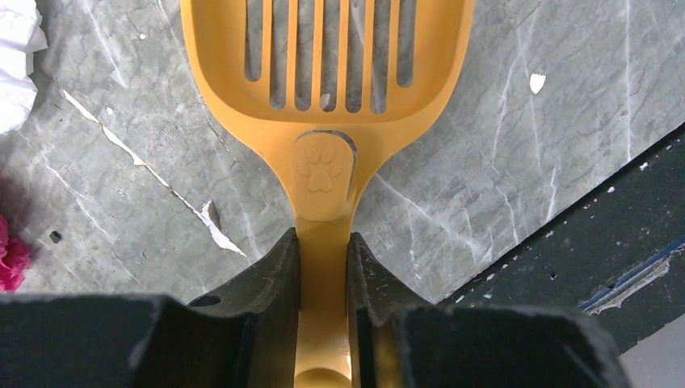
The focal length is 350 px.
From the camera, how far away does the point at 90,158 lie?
16.2cm

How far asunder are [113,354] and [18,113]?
0.161 metres

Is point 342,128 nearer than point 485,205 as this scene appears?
Yes

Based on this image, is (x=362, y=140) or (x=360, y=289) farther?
(x=362, y=140)

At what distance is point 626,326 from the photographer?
0.740 ft

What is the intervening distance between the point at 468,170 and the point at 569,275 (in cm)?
10.0

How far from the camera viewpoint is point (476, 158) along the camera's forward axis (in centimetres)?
18.2

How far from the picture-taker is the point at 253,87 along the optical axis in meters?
0.150

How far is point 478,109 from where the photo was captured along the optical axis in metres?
0.173

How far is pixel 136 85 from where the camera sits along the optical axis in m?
0.154

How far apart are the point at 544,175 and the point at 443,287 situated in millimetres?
84

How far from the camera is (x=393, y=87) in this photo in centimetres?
15.7

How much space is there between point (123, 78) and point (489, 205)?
0.628 ft

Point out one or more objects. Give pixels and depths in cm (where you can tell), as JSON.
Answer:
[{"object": "white scrap", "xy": [16, 65], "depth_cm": 13.4}, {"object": "orange slotted scoop", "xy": [322, 137], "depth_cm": 11.0}, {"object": "pink scrap", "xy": [7, 263]}]

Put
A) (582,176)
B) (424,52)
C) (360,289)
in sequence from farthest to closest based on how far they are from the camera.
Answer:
(582,176) > (424,52) > (360,289)

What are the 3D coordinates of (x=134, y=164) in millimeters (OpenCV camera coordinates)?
(-99, -15, 165)

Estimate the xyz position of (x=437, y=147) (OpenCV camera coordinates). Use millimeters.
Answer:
(49, -25, 178)

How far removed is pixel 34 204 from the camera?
0.547 feet
